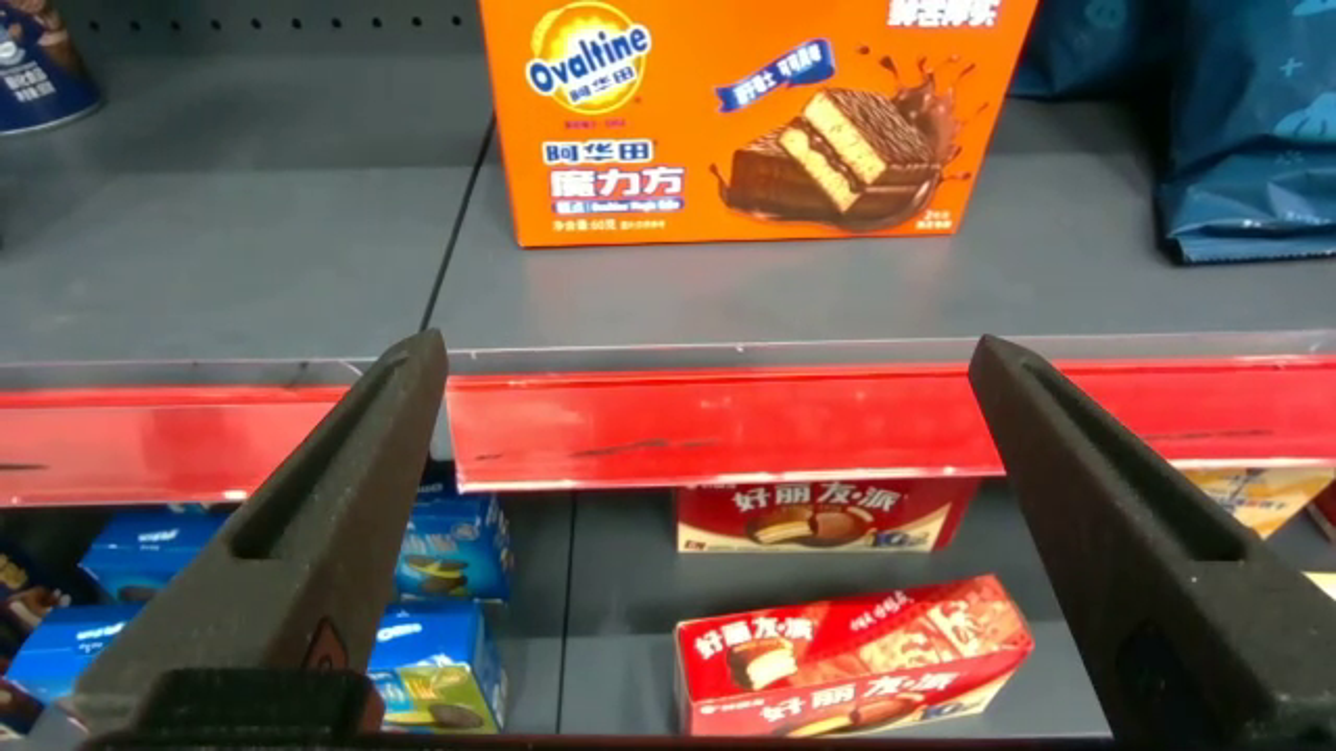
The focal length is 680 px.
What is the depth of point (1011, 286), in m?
0.239
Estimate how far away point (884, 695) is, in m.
0.458
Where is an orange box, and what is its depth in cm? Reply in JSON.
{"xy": [742, 115], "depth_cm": 22.5}
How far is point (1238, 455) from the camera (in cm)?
22.6
